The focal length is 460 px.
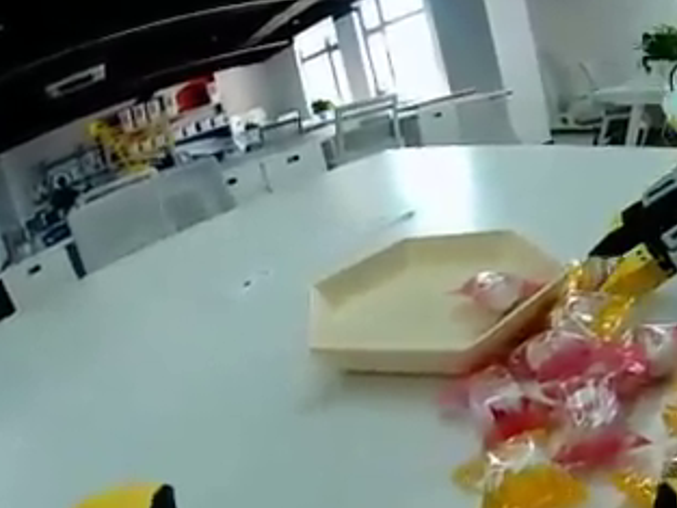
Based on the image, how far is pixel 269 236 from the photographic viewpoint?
77.1 cm

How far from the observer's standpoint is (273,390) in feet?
1.09

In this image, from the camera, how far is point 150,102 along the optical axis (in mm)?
6094

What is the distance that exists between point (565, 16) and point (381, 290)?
4.83m

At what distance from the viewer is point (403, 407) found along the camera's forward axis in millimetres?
271

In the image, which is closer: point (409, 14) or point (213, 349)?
point (213, 349)

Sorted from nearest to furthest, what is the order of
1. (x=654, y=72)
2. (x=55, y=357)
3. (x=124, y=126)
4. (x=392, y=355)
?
(x=392, y=355), (x=55, y=357), (x=654, y=72), (x=124, y=126)

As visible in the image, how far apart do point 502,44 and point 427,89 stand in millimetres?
1374

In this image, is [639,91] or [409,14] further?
[409,14]

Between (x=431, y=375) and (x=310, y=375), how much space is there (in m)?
0.10

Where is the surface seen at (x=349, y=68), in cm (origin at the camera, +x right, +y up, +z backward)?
(7.7, 234.3, -544.8)

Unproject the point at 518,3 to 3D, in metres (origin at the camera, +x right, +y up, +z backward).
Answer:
(1.623, 2.442, -3.662)

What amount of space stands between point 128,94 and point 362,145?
4805 mm

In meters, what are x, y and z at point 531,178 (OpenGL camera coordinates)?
(0.302, 0.123, -0.672)

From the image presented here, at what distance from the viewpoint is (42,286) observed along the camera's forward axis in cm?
181.4

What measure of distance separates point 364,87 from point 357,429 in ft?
18.38

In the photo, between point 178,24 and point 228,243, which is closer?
point 228,243

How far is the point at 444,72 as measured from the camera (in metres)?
4.20

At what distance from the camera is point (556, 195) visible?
56.7cm

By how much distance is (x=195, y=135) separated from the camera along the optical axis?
6257 millimetres

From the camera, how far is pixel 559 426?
0.19m

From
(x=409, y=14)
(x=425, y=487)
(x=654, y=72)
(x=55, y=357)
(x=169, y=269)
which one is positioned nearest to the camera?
(x=425, y=487)

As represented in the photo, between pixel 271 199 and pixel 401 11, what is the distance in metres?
4.69
